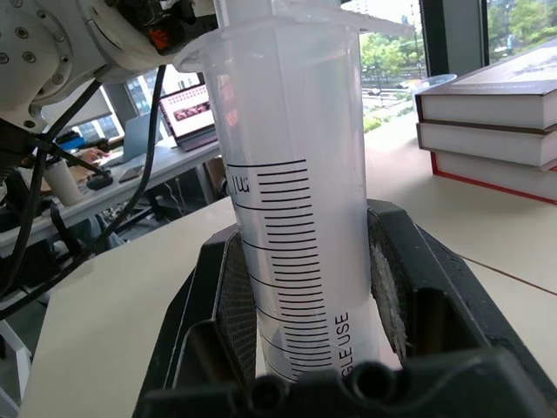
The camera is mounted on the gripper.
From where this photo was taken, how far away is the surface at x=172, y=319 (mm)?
64 millimeters
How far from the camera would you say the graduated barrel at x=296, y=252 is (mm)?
76 millimeters
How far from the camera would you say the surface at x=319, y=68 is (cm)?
6.8 centimeters
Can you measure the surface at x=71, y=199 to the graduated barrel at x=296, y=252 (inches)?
41.5 inches
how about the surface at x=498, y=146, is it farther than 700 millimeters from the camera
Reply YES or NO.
NO
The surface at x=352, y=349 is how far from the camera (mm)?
90 millimeters
